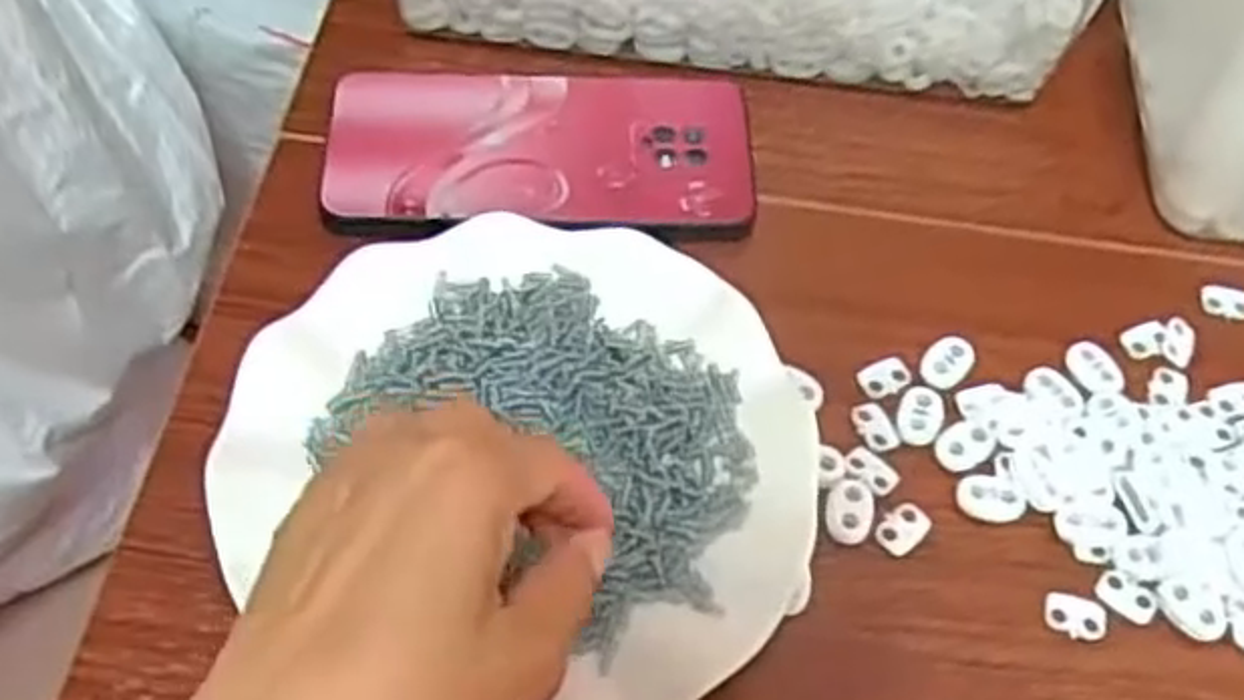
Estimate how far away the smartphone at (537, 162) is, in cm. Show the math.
Edges: (326, 146), (750, 154)
True size across the view ~ 16.5 cm
Size in the image = sqrt((750 - 326)**2 + (154 - 146)**2) = 424 px
Focal length ~ 1220 px
Depth = focal length * true size / size in the image = 1220 * 16.5 / 424 = 47.5 cm
